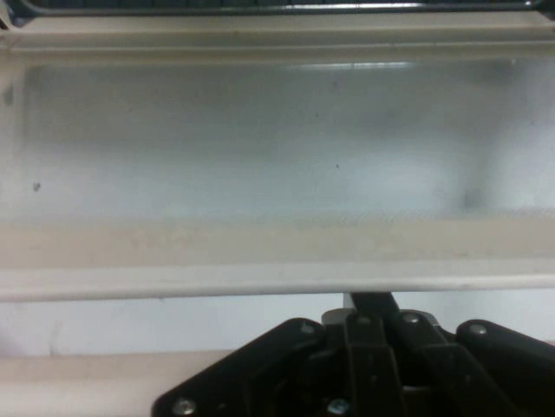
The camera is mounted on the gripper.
> From this vantage point, how far off is the surface at (62, 179)? [centimeters]
roughly 36.9 cm
> How far is the surface at (149, 68) from the surface at (281, 26)? [centimeters]
roughly 10.4 cm
> how far between the surface at (107, 70) and the surface at (342, 208)
[centimeters]
roughly 20.0 cm
> What depth would a depth sensor at the camera report for the surface at (192, 28)? [centimeters]
roughly 35.7 cm
> At what distance from the camera does the surface at (149, 68) appear? [centimeters]
roughly 39.2 cm
> At what distance from the camera does the surface at (342, 208) appear? [centimeters]
roughly 36.7 cm
> i need the depth for the surface at (107, 70)
[centimeters]
roughly 39.1 cm
> The surface at (281, 26) is how far from the camera? [centimeters]
roughly 36.1 cm
